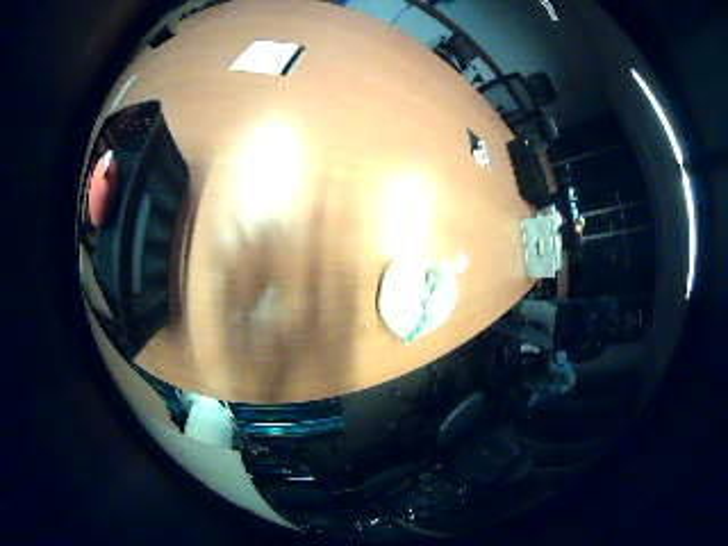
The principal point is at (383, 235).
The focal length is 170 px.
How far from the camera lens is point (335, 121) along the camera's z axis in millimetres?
295

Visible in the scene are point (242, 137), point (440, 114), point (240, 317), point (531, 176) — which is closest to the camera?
point (240, 317)

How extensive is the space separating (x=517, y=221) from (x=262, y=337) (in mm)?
1096

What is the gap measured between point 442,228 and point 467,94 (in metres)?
0.880

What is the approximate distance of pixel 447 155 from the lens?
1.544ft

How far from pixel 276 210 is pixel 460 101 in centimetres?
88.6

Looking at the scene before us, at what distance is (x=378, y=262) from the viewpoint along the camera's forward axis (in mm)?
309

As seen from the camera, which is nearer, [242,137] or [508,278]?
[242,137]

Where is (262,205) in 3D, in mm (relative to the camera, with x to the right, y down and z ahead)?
(-182, -40, 219)

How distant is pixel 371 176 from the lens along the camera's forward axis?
32.4cm

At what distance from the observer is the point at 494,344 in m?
1.453

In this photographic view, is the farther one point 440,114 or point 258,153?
point 440,114

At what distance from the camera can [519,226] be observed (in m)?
0.782

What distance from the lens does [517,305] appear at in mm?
1198

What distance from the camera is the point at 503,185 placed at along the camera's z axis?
0.714m

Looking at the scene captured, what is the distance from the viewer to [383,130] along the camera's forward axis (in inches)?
13.95

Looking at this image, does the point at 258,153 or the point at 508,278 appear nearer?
the point at 258,153

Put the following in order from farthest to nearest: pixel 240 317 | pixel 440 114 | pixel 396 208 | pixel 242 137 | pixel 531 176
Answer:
pixel 531 176, pixel 440 114, pixel 396 208, pixel 242 137, pixel 240 317

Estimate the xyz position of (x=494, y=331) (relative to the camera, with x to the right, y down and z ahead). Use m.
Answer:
(1.181, 1.051, 1.430)

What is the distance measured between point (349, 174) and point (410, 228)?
6.57 inches

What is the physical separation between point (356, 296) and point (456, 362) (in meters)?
1.911

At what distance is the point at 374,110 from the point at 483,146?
0.570 metres

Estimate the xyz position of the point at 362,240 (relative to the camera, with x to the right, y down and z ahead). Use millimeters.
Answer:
(-37, 14, 298)
